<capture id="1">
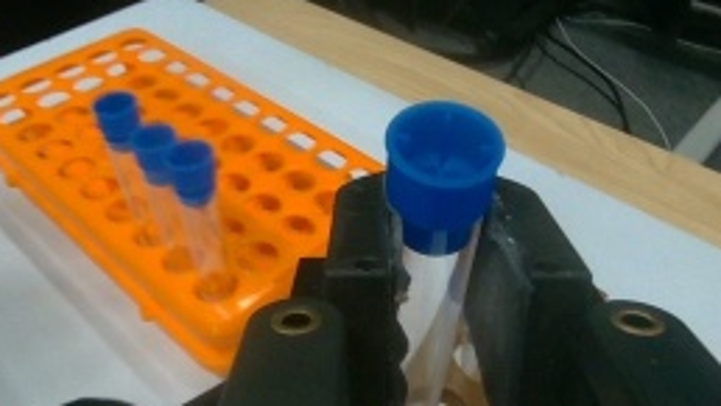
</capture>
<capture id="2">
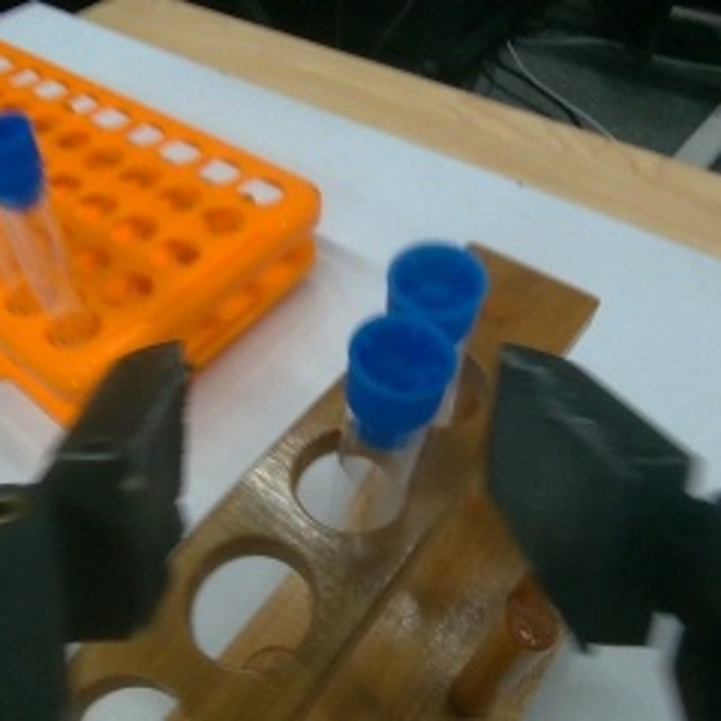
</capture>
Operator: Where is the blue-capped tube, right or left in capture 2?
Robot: Left
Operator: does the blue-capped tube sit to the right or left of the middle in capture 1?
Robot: Left
